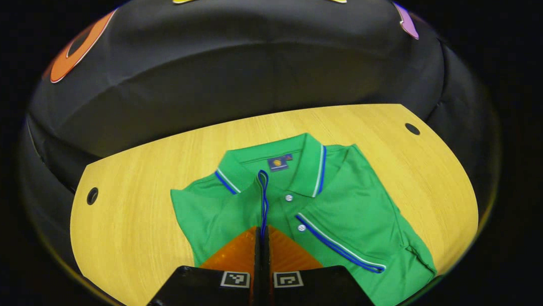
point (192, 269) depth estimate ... 6 centimetres
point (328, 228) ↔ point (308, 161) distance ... 11 centimetres
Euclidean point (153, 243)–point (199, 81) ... 31 centimetres
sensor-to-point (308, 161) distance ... 23 centimetres
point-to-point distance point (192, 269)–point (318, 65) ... 38 centimetres
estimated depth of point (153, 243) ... 14 centimetres
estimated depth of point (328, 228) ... 16 centimetres
